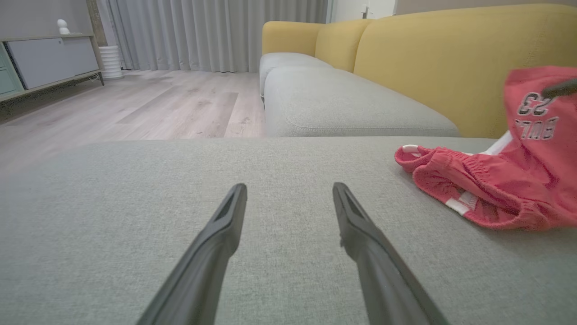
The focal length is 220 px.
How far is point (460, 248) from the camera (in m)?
0.193
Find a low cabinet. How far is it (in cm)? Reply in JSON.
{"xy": [49, 58], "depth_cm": 161.2}
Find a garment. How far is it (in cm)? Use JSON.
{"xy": [496, 189], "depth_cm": 20.3}
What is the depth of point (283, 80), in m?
1.032
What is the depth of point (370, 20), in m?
1.413
